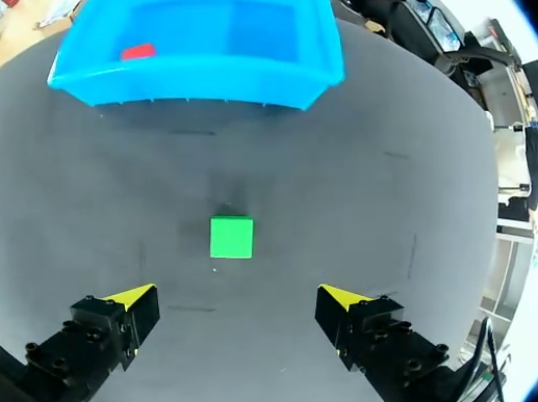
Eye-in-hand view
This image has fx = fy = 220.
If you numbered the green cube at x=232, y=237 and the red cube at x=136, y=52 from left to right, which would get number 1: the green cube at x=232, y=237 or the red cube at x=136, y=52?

The red cube.

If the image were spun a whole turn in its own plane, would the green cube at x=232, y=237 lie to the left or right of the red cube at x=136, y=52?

Right.

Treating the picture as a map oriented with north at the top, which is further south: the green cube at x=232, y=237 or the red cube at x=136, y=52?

The green cube.

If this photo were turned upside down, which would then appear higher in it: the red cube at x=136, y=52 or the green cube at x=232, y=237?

The green cube.

